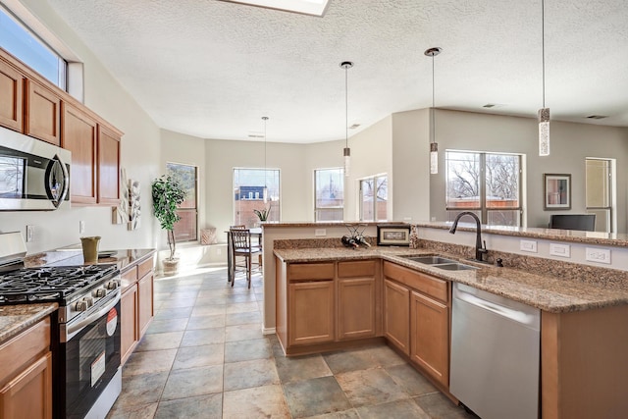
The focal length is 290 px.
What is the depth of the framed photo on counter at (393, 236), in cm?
318.8
